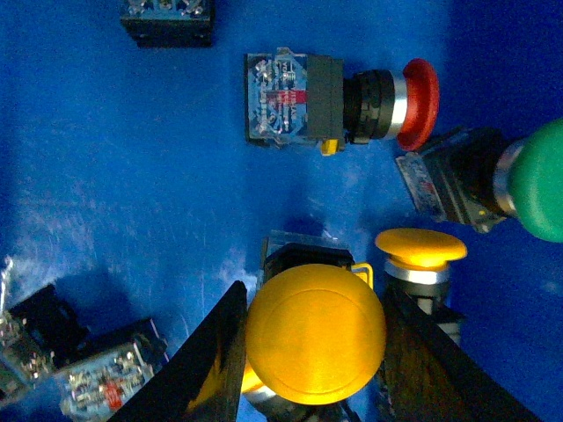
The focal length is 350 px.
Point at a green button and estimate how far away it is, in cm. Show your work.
Location: (538, 180)
Endpoints: (535, 132), (535, 236)
Size in pixels = 236 - 132 = 104 px
Actual size ≈ 3.1 cm
Depth = focal length × actual size / size in pixels = 350 × 3.1 / 104 = 10.4 cm
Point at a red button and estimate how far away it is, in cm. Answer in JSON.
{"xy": [339, 98], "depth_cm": 13.6}
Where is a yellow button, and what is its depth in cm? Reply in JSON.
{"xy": [314, 338], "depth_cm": 8.5}
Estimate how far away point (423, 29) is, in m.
0.170
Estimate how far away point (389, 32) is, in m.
0.168
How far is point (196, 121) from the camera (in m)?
0.160
